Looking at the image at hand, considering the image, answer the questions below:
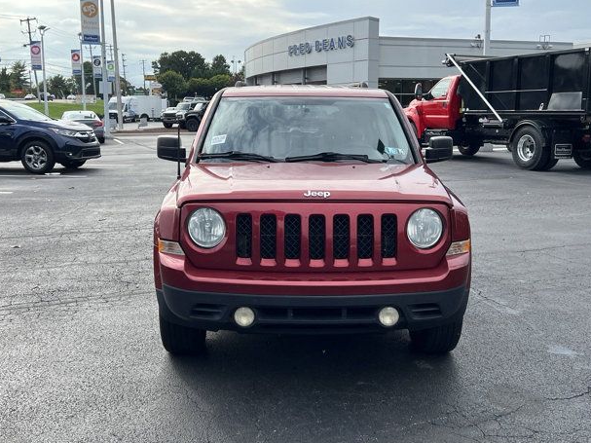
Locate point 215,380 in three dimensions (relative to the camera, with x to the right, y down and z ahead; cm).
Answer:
(-47, 94, 373)

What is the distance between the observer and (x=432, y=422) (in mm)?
3245

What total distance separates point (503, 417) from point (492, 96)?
1446cm

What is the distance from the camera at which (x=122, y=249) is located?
23.0 ft

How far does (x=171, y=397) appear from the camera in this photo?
3498mm

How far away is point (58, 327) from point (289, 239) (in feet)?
7.16

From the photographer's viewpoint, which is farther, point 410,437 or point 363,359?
point 363,359

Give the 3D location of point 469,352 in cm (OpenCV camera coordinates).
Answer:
(115, 87, 416)

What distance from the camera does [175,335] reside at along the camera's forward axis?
3869 mm

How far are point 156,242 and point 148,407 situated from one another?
91 cm

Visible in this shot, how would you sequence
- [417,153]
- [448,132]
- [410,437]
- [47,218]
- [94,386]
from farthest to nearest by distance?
1. [448,132]
2. [47,218]
3. [417,153]
4. [94,386]
5. [410,437]

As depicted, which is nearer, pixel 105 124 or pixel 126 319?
pixel 126 319

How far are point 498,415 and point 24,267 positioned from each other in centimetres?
484

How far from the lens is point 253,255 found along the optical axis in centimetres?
336

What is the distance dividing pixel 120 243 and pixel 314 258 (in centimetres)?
447

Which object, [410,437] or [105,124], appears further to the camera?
[105,124]

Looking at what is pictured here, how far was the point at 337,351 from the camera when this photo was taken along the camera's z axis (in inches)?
165

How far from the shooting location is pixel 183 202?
348 cm

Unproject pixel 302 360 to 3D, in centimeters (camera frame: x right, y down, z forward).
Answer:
(4, 89, 403)

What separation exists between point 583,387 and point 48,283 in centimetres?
445

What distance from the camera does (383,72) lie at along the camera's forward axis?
43847mm

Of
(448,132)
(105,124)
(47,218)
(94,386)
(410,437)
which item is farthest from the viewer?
(105,124)

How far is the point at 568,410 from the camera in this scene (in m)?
3.38
